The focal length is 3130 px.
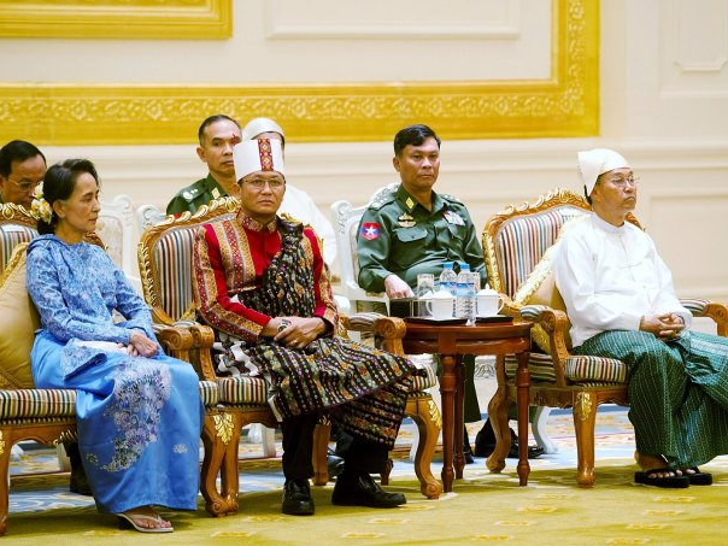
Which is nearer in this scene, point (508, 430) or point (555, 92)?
point (508, 430)

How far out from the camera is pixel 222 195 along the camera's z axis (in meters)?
13.1

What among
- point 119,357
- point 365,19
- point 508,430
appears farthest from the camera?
point 365,19

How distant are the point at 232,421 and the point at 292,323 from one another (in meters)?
0.48

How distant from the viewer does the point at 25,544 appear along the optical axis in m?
9.50

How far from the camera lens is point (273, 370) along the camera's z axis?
10.7 meters

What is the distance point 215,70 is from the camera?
53.2 ft

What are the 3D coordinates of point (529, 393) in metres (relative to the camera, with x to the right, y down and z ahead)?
(0.64, 0.47, 12.17)

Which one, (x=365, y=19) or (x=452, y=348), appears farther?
(x=365, y=19)

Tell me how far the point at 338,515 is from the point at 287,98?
245 inches

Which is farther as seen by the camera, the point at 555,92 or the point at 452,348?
the point at 555,92

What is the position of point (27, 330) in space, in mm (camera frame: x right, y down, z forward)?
(-1154, 198, 10716)

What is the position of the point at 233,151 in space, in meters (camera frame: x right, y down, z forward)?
(-0.52, -0.48, 12.38)

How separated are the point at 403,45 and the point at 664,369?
18.0 ft

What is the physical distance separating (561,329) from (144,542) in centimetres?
275

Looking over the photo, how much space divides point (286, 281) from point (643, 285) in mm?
1870

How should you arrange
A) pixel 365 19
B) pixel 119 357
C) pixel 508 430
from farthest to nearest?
1. pixel 365 19
2. pixel 508 430
3. pixel 119 357

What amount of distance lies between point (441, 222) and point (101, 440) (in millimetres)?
3447

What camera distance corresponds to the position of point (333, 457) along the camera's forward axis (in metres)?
12.5

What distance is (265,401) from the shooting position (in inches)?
423

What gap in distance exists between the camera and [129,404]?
1000cm

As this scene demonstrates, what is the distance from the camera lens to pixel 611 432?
576 inches

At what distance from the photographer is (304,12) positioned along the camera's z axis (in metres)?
16.5
